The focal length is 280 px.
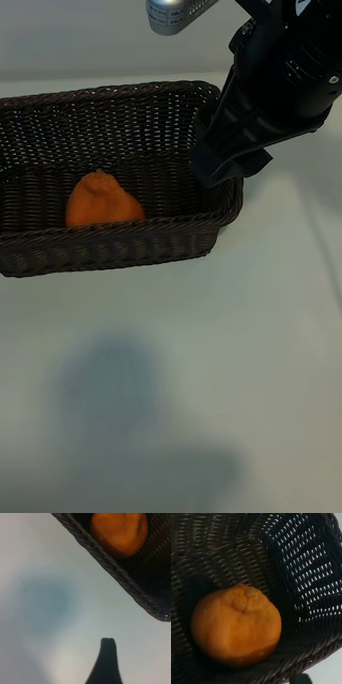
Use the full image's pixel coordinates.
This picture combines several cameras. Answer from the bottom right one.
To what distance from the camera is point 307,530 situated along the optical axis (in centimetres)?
20.4

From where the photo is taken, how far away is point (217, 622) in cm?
16.7

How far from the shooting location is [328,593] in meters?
0.212

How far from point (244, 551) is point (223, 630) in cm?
7.6

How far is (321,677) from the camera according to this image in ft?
0.801

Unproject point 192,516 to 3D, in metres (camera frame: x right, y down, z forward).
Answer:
(-0.037, -0.048, 0.166)

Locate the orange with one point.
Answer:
(236, 626)

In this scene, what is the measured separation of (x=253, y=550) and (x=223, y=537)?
0.031 metres

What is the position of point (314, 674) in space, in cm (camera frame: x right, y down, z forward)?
(4.9, 6.4, 24.0)

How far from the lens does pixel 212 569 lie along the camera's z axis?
0.660ft

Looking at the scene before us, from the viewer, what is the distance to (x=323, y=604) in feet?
0.713

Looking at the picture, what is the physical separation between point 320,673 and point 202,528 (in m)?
0.155

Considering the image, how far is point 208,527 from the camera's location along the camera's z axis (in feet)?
0.598

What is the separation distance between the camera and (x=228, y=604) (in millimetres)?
170

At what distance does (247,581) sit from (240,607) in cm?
4.7
